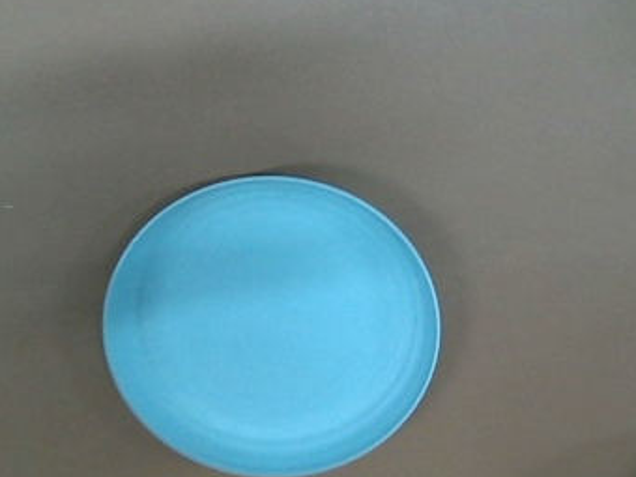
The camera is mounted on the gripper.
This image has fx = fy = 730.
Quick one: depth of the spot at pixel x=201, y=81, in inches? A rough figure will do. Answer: 16 inches.
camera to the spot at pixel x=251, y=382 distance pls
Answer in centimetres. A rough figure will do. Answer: 46 centimetres.
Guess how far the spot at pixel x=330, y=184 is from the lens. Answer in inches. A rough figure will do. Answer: 17 inches.
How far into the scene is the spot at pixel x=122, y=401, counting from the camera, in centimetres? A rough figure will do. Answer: 47 centimetres.
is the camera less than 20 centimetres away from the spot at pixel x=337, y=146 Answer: No.
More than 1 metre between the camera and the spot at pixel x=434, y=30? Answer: No.
